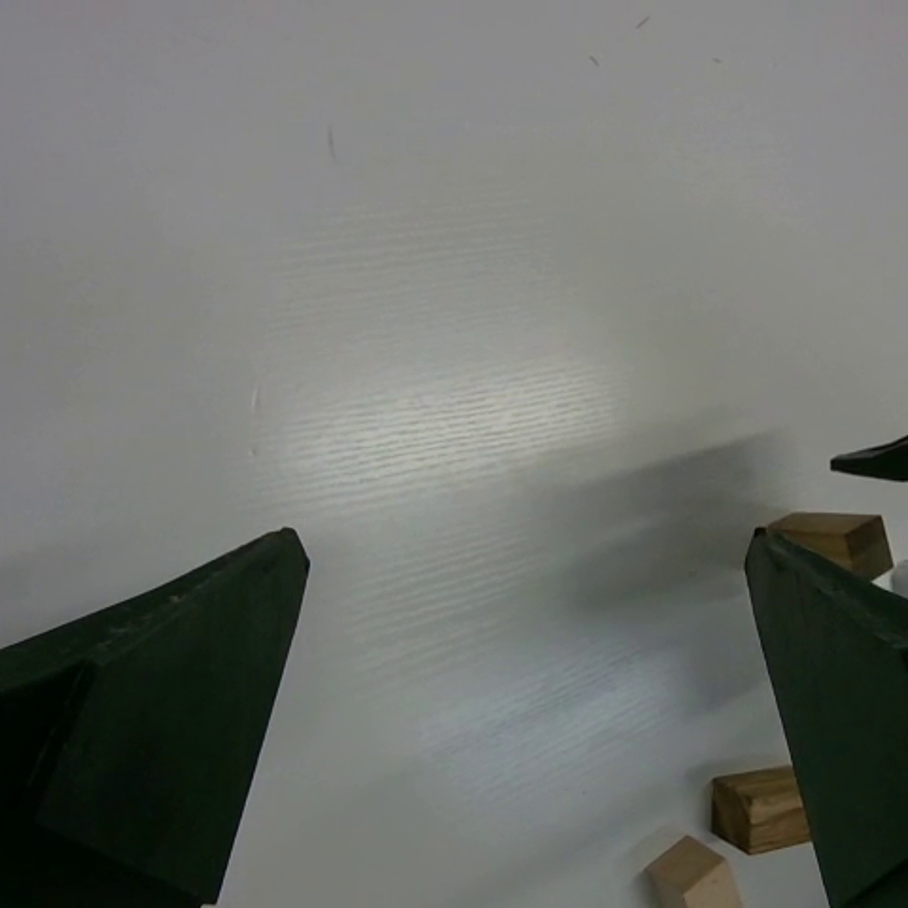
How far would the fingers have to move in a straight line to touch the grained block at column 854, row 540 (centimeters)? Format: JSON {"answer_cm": 27.2}
